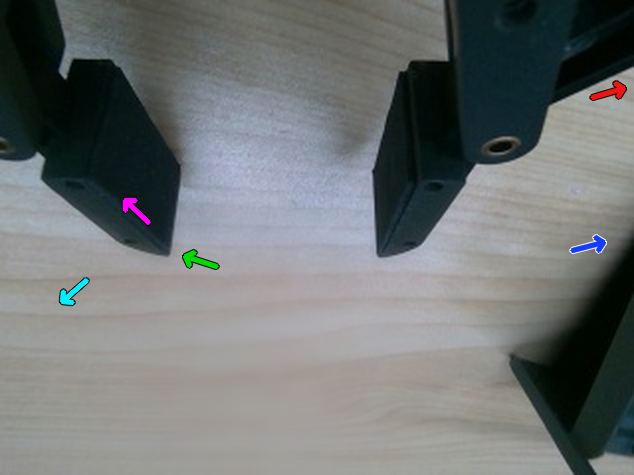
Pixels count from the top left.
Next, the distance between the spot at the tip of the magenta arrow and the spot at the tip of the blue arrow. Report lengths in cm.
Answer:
14.2
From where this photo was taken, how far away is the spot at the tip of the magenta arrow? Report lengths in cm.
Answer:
7.5
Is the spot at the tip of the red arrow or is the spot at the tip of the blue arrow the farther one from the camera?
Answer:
spot at the tip of the blue arrow
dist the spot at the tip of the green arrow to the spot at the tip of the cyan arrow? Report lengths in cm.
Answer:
4.0
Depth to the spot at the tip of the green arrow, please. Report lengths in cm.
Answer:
12.3
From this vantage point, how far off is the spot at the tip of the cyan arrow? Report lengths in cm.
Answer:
12.6
